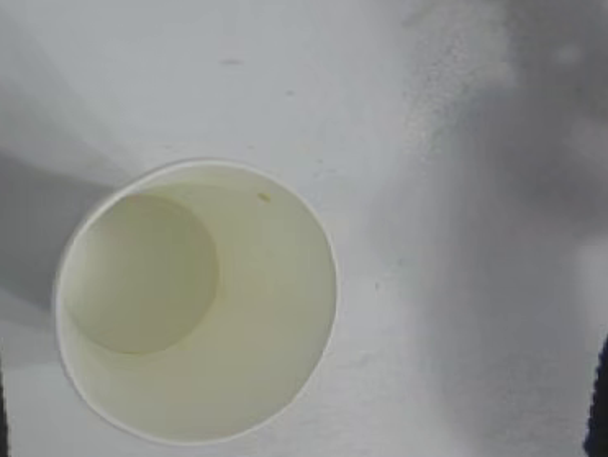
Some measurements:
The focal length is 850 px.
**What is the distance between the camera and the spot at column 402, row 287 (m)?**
approx. 0.307 metres

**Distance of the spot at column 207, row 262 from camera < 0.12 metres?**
no

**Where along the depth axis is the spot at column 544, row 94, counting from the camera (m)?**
approx. 0.328 metres

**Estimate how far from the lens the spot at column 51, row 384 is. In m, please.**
approx. 0.259 metres

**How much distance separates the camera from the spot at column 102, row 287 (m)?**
approx. 0.262 metres

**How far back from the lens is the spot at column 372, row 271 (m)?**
approx. 0.302 metres

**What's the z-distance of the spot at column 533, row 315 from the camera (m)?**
approx. 0.331 metres

